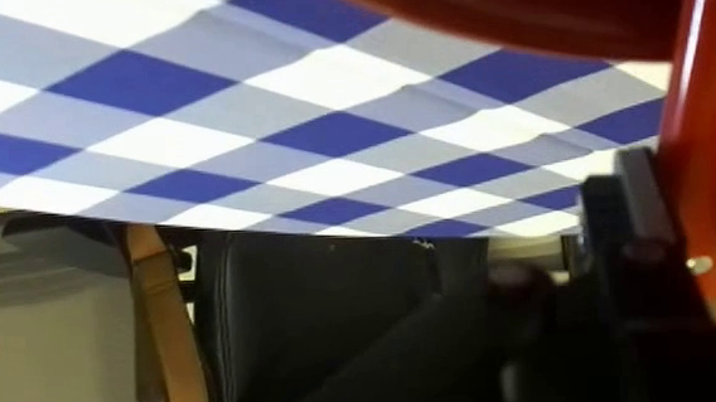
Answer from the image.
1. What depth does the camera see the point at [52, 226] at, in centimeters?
105.8 cm.
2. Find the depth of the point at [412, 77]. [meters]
0.305 m.
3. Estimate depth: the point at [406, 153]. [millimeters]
386 mm.
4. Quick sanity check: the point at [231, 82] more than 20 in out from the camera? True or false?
False.
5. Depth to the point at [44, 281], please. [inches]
57.1 in.
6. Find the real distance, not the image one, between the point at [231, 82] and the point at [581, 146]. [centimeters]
15.9 cm.
